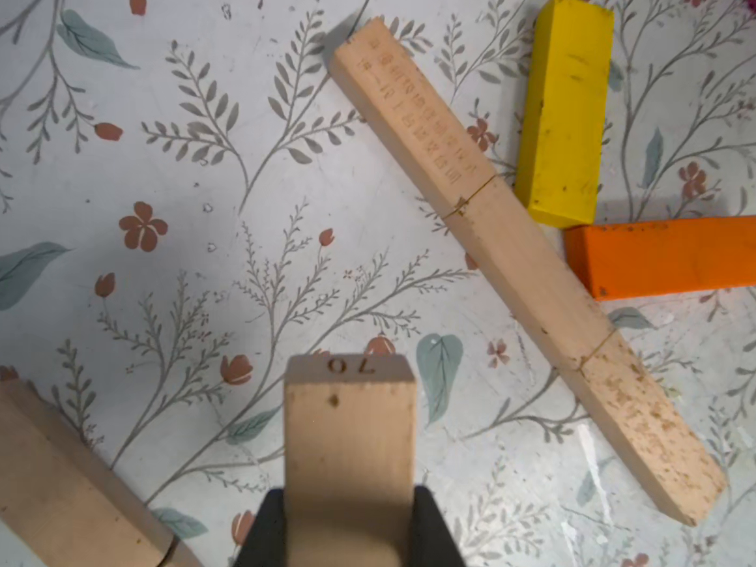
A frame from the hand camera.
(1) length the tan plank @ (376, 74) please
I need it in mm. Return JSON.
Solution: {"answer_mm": 222}
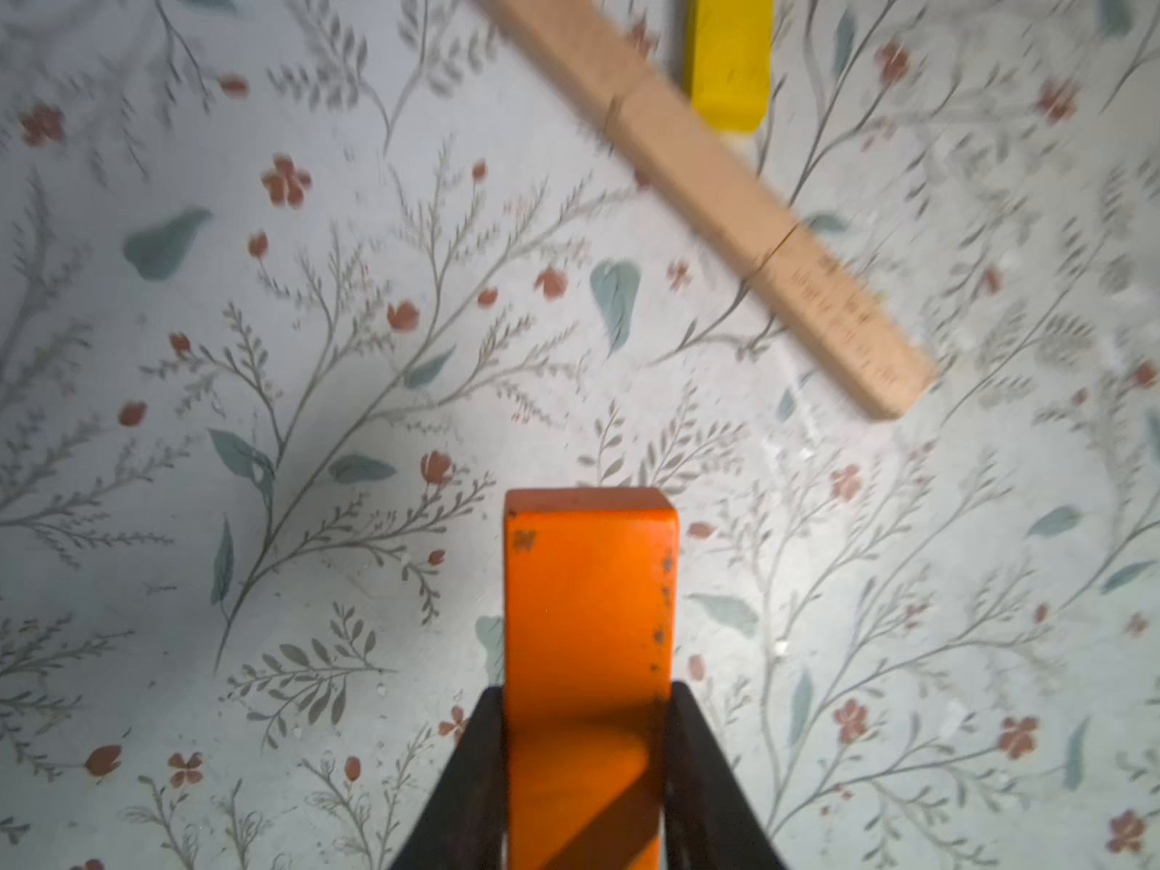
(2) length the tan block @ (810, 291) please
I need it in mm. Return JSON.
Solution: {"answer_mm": 73}
